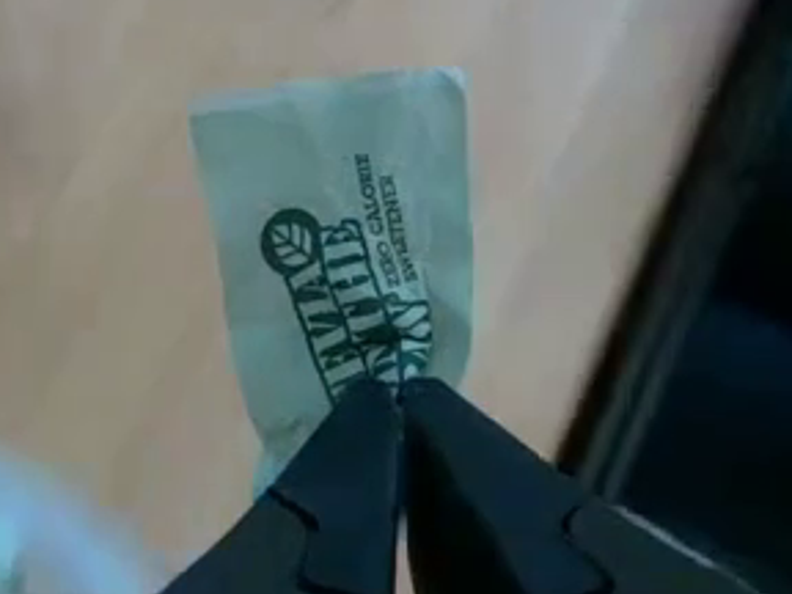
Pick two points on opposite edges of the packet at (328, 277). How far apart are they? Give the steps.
Actual size ≈ 3.2 cm
Endpoints: (225, 296), (471, 251)
Size in the image = √((471 - 225)² + (296 - 251)²) = 250 px
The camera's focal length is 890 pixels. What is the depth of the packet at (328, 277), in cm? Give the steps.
Depth = focal length × actual size / size in the image = 890 × 3.2 / 250 = 11.4 cm
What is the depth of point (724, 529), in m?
0.703
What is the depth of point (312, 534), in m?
0.066
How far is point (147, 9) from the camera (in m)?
0.235
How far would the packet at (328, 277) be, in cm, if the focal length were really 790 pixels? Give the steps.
Depth = focal length × actual size / size in the image = 790 × 3.2 / 250 = 10.1 cm
